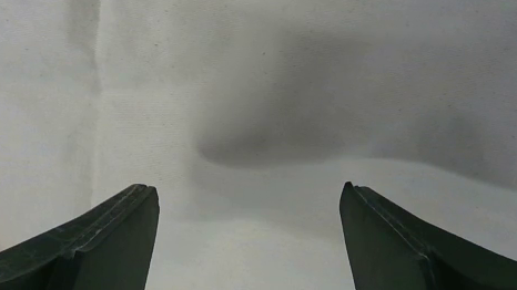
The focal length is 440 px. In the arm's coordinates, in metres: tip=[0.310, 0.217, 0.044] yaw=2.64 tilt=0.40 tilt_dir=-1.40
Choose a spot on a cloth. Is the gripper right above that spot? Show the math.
Cloth: pixel (245, 41)
Where the gripper would land: (262, 139)
Gap right in the image ≈ -0.007 m
Gap up in the image ≈ 0.040 m
Image right, in the arm's axes = (cos(yaw), sin(yaw)) = (cos(2.64), sin(2.64)) = (-0.877, 0.481)
Image up, in the arm's axes = (-sin(yaw), cos(yaw)) = (-0.481, -0.877)
Move = gap right * image right + gap up * image up = -0.007 * (-0.877, 0.481) + 0.040 * (-0.481, -0.877) = (-0.013, -0.038) m
Target = tip + move = (0.310, 0.217) + (-0.013, -0.038) = (0.297, 0.179) m
Distance to move = sqrt((-0.013)^2 + (-0.038)^2) = 0.040 m
Lined up (within 0.02 m)? 0.040 >= 0.02, so no
